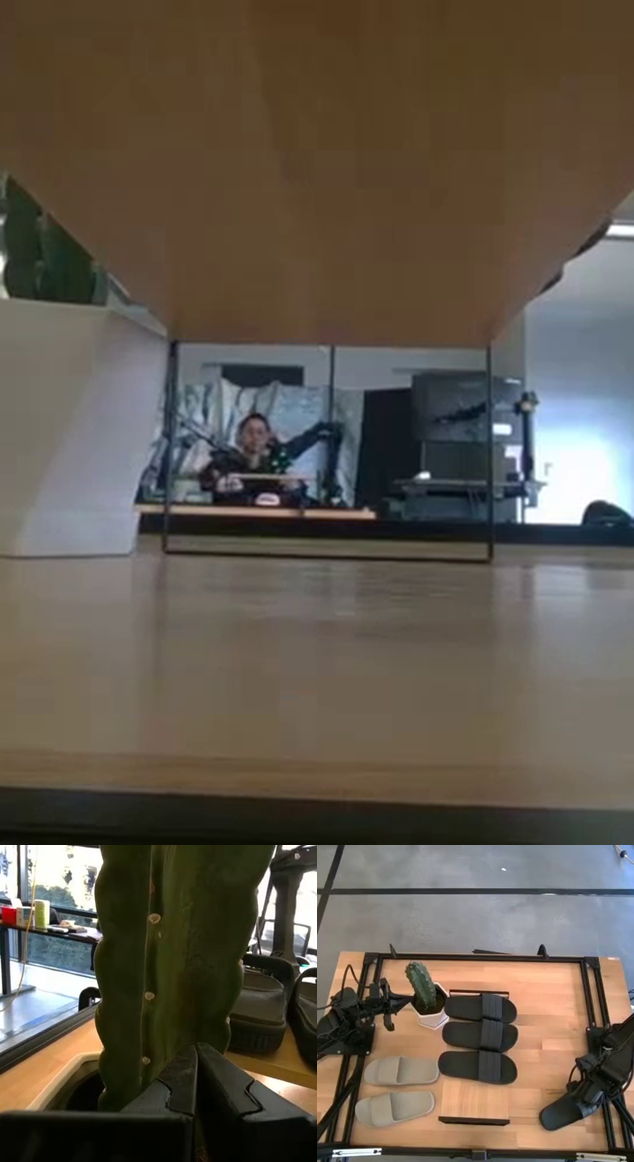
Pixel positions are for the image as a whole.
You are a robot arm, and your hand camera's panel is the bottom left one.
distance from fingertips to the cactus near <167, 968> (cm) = 3.4
